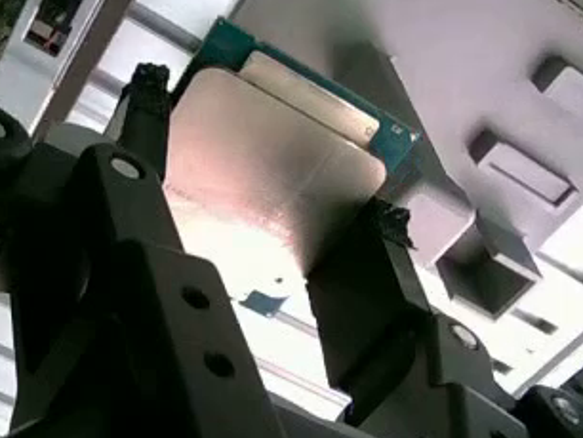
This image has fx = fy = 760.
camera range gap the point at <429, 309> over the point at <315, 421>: 4.1 centimetres
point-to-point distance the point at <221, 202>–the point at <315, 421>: 6.5 centimetres
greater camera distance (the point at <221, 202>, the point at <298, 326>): The point at <298, 326>
